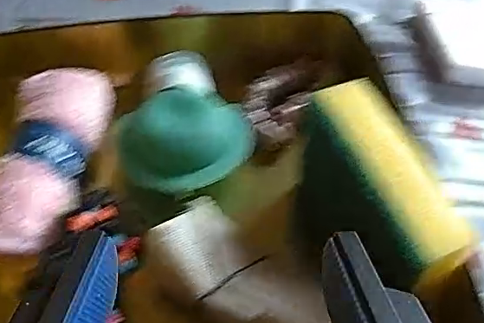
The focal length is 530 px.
If someone said the green hat is to the right of the green-and-yellow sponge in this photo, would they be wrong? Answer: yes
Which direction, as seen by the camera, would carry the pink towel roll away from the green-and-yellow sponge rather than toward it: right or left? Answer: left
Measuring distance in pixels from the image's bottom edge, which of the pink towel roll or the green hat is farther? Answer: the green hat
Does the pink towel roll lie within pixel columns 0 to width / 2? Answer: yes
If this image loads line by line from the top down, which of the pink towel roll or the green hat appears on screen first? Answer: the green hat
